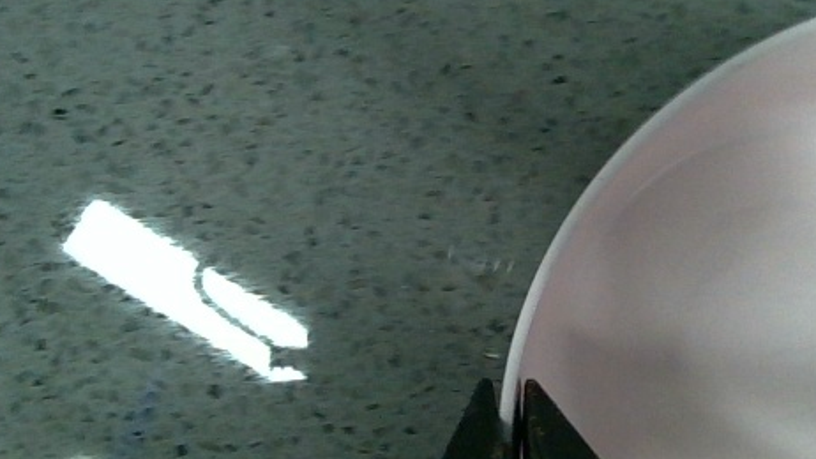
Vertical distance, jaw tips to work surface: 4 cm
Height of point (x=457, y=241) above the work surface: 0 cm
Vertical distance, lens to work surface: 14 cm
